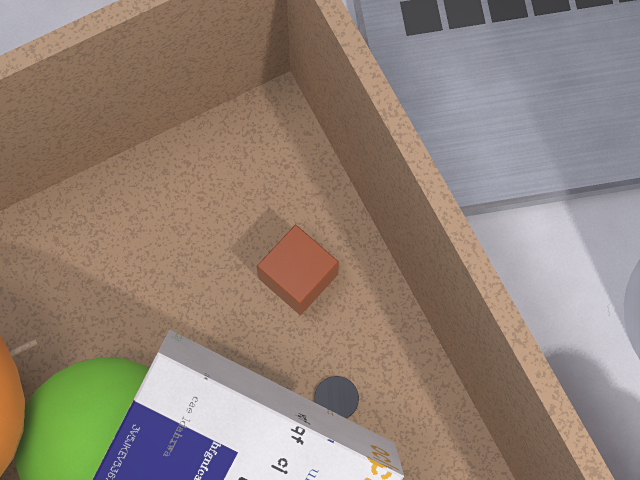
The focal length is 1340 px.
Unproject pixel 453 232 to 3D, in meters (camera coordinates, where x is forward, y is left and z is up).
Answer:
(0.447, -0.045, 0.003)

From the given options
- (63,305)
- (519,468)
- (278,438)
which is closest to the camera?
(278,438)

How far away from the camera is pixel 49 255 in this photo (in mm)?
565

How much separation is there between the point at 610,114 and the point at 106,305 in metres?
0.229

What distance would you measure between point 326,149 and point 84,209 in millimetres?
107

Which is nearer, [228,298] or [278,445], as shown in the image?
[278,445]

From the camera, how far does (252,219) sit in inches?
22.40

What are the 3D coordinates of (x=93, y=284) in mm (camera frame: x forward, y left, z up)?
(561, 95, -19)

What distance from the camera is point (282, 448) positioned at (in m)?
0.429

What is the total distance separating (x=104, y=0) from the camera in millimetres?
598

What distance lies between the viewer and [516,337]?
43.8 cm

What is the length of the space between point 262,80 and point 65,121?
0.099 m

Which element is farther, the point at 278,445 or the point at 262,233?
the point at 262,233

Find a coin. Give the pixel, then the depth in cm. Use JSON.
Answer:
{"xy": [337, 396], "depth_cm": 54.8}

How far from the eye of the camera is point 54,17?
0.596 metres

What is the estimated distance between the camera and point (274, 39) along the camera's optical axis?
1.790ft

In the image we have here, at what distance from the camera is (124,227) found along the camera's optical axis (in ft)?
1.863
